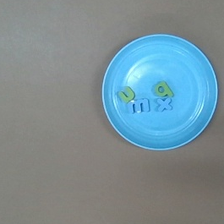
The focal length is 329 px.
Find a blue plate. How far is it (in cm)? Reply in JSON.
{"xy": [158, 58], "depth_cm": 57.5}
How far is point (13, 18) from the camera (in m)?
0.569
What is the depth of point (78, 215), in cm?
62.8
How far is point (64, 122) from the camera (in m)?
0.599
